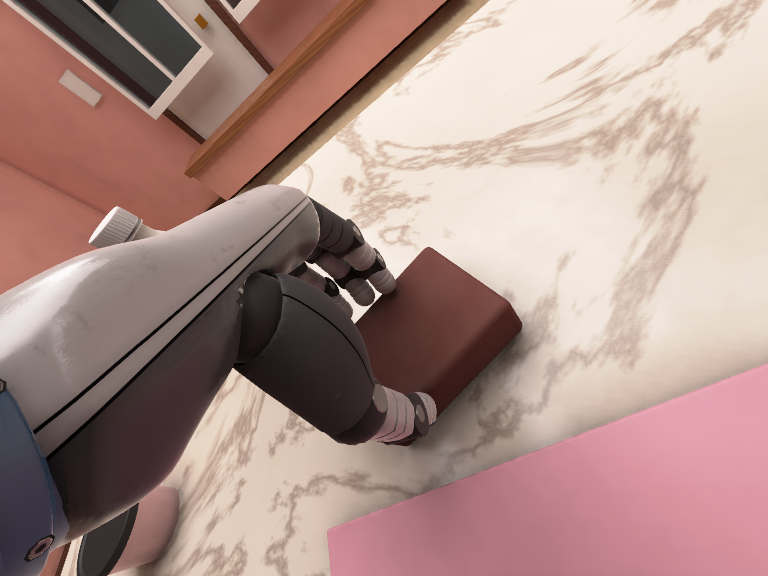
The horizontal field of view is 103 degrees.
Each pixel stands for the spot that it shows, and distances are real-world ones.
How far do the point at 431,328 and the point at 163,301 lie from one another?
186mm

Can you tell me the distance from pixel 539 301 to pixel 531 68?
0.321 m

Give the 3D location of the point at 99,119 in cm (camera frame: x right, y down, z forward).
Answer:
(-237.8, -140.8, 255.7)

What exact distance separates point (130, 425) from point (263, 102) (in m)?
2.859

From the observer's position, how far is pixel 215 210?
112 mm

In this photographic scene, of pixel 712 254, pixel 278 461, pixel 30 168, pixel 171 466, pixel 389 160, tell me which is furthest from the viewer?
pixel 30 168

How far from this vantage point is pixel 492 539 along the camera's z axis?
0.181 meters

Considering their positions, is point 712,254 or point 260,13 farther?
point 260,13

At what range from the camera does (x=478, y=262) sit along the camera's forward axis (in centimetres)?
29.7

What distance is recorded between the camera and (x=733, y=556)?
133mm

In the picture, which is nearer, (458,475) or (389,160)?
(458,475)

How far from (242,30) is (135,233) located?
300.2cm

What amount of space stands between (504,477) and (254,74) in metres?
3.259

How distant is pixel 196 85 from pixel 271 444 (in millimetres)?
3199

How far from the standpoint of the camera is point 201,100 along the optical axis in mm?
2609

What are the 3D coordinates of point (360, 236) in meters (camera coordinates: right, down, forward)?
(-0.018, -0.039, 0.231)

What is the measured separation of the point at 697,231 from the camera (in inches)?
8.29

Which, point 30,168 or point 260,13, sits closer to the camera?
point 260,13

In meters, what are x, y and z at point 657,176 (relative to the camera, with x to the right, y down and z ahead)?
(0.216, -0.088, 0.242)

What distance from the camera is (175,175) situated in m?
3.017

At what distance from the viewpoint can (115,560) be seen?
311 mm

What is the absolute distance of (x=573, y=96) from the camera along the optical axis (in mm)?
325

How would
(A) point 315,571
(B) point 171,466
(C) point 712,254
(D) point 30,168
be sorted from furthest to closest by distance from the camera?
1. (D) point 30,168
2. (A) point 315,571
3. (C) point 712,254
4. (B) point 171,466
